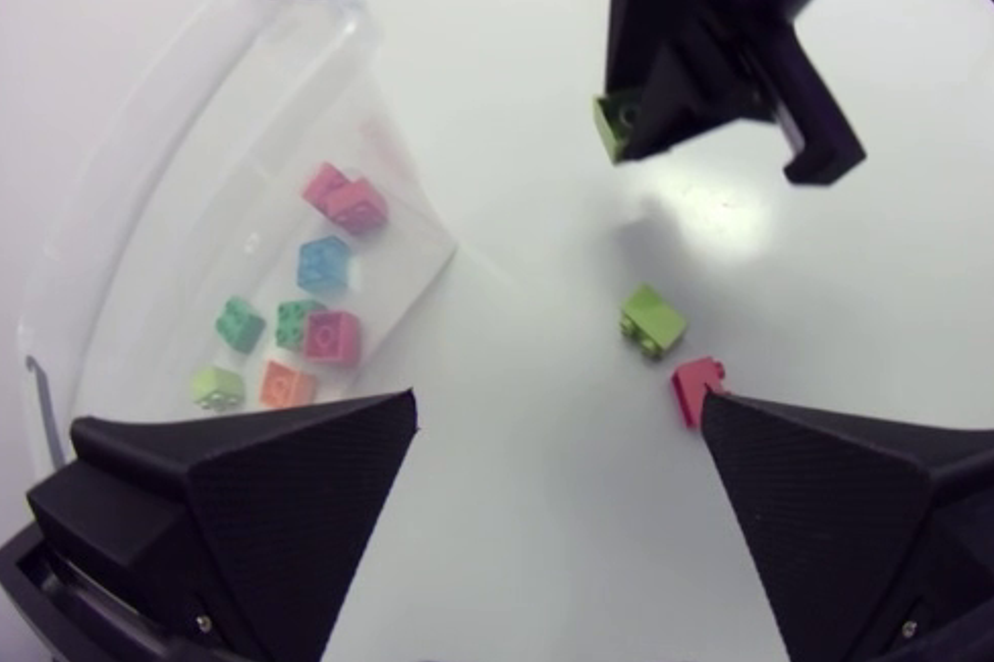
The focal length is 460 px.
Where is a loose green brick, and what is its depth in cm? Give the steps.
Location: (650, 320)
Endpoints: (626, 301), (674, 345)
Apparent span = √((674 − 626)² + (345 − 301)²) = 65 px
Actual span ≈ 3.3 cm
Depth = focal length × actual span / apparent span = 460 × 3.3 / 65 = 23.4 cm
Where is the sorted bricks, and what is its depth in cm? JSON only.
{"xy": [347, 200], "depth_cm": 18.7}
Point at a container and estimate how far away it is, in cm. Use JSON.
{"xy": [170, 216], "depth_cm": 22.6}
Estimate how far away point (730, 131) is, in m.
0.29
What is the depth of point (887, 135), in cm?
26.8
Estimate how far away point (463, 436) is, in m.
0.25
